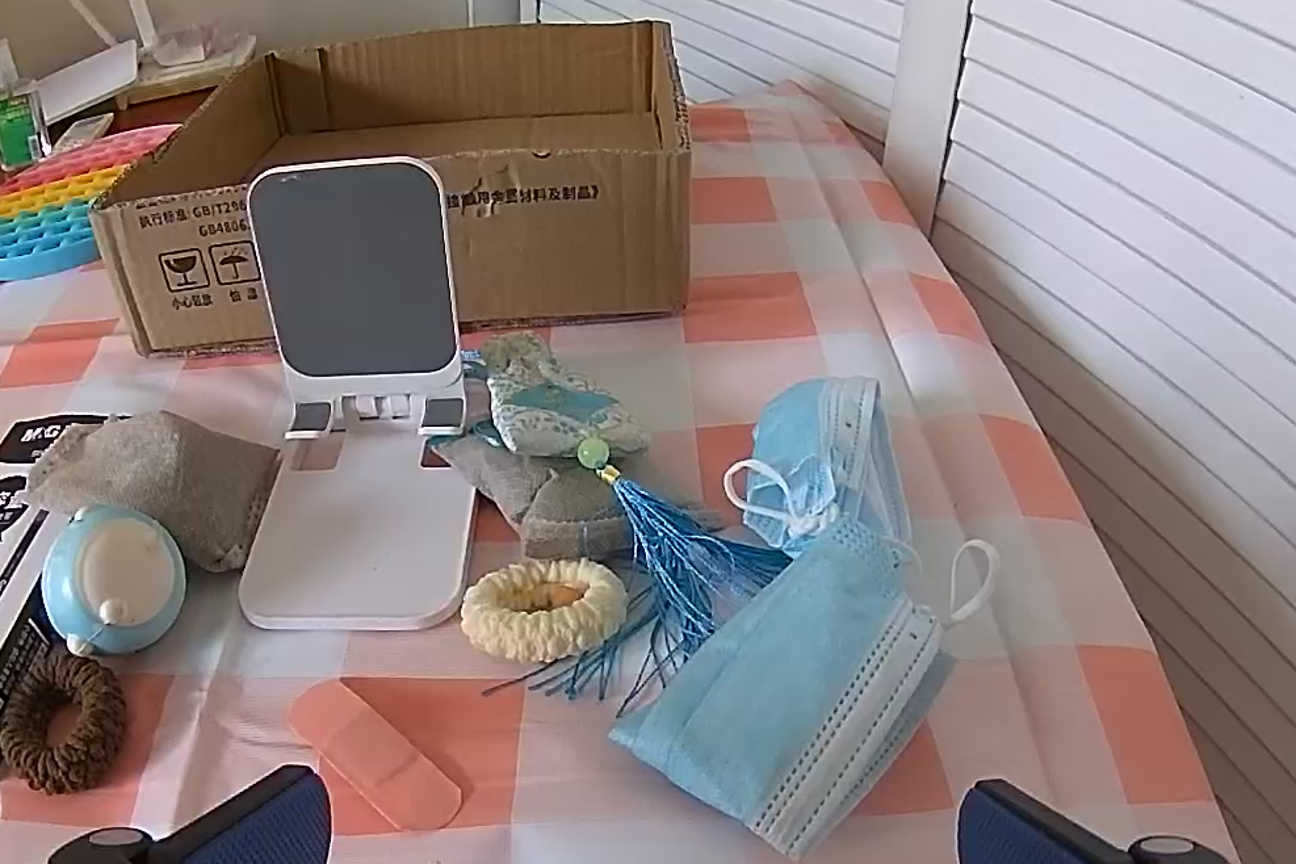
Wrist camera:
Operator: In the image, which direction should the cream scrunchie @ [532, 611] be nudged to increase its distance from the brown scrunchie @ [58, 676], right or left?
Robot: Right
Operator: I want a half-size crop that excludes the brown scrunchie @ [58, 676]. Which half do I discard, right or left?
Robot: Left
